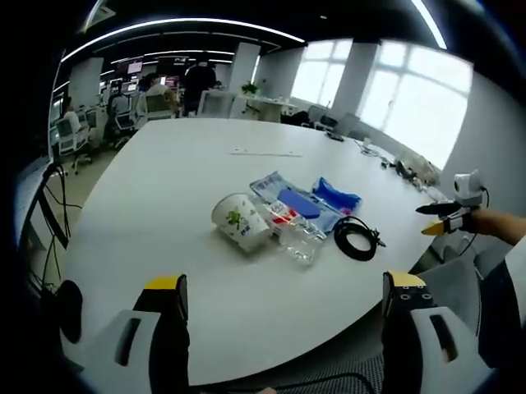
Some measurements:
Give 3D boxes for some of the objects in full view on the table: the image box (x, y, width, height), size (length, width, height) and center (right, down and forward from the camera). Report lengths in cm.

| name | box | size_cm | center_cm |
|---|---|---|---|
| white paper cup | [211, 194, 60, 58] | [8.5, 5.5, 6.6] | [-3.7, 5.0, 27.3] |

